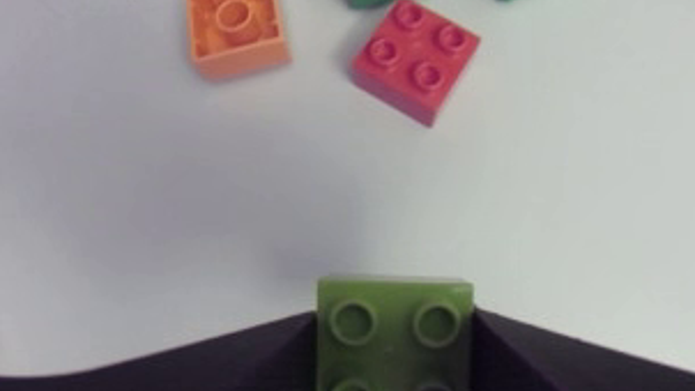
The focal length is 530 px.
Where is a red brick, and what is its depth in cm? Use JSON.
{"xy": [419, 51], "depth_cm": 16.7}
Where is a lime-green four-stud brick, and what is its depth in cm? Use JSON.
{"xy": [392, 346], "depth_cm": 9.7}
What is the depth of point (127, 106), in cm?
17.9
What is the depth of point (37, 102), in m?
0.178
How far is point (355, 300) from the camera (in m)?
0.096
